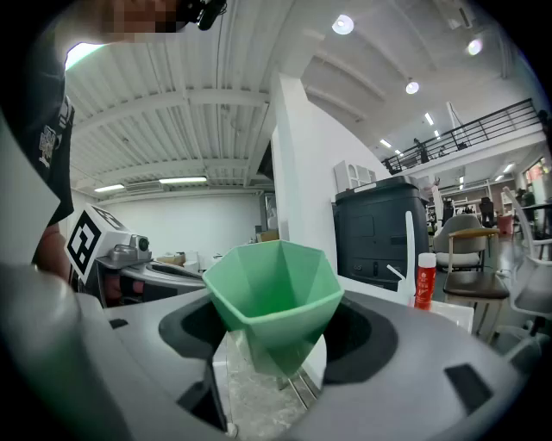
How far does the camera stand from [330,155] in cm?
217.2

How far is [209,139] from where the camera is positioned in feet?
6.714

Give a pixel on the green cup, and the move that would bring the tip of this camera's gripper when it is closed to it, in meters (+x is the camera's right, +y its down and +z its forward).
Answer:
[274,292], offset (0.005, 0.014, 0.007)

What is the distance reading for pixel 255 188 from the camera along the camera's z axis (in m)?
4.003

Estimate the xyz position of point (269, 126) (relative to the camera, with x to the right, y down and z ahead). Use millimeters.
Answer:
(-101, -1405, 1672)

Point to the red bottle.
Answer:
(424, 280)

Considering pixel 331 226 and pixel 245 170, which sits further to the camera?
pixel 245 170

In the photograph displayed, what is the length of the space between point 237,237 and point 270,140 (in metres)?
2.907

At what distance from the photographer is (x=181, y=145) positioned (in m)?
1.975

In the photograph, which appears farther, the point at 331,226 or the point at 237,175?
the point at 237,175

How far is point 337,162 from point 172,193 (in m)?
4.372

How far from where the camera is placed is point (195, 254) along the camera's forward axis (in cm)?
347.8

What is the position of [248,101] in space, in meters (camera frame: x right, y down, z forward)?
(-0.325, -1.424, 1.202)

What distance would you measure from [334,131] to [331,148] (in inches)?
22.65

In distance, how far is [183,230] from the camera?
137.16 inches

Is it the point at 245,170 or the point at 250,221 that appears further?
the point at 250,221

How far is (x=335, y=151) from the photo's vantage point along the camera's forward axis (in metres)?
2.213

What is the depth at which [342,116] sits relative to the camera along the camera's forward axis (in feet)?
12.799

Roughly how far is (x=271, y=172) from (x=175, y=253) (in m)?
3.620
